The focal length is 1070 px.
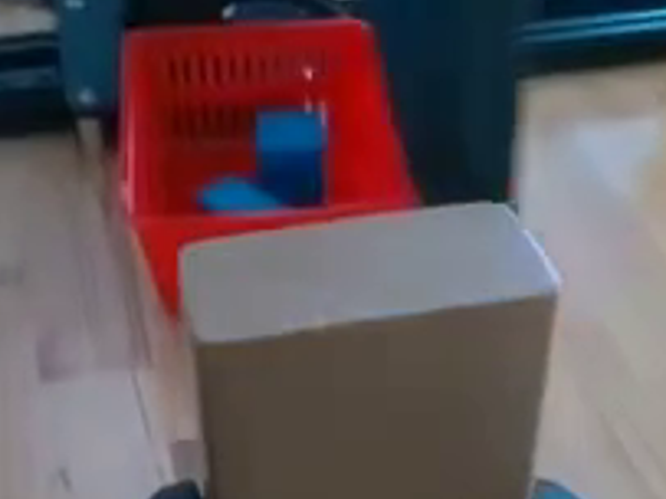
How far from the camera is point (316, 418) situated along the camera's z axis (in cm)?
8.6

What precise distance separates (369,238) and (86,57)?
1.543 ft

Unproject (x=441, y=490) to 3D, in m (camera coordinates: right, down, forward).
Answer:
(0.009, 0.021, 0.093)

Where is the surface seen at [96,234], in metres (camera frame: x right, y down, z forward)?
(-0.106, -0.006, 0.470)

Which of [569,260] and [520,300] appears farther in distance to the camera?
[569,260]

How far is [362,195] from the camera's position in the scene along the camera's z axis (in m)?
0.478

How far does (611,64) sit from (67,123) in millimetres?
296

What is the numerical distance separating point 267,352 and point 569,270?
39.1cm

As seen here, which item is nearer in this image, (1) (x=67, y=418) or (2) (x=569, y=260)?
(1) (x=67, y=418)

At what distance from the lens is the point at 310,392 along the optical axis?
0.085m

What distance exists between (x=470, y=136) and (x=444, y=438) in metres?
0.049

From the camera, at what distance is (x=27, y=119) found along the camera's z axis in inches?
20.90

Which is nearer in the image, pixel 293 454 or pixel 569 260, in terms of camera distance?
pixel 293 454

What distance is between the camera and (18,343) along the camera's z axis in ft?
1.348

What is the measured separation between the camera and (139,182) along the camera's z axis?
1.399 ft

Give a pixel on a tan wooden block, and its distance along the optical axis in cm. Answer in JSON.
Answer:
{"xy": [369, 418], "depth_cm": 8.7}

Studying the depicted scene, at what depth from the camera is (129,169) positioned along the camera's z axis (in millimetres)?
408

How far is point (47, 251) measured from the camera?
458mm
